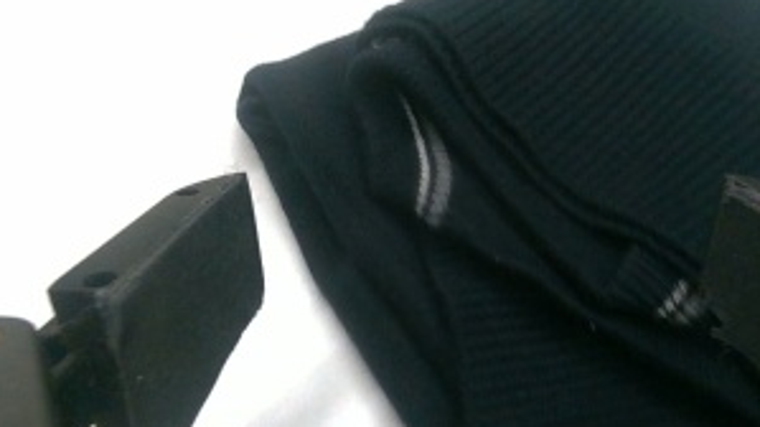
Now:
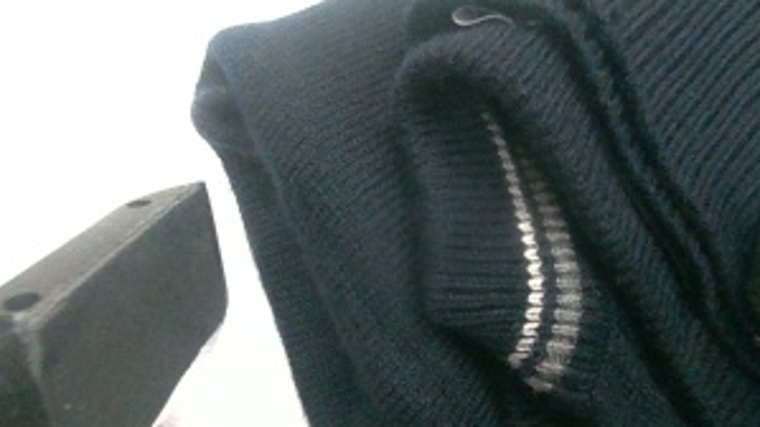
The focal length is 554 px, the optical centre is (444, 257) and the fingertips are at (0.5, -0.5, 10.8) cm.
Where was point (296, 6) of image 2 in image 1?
[296, 50]
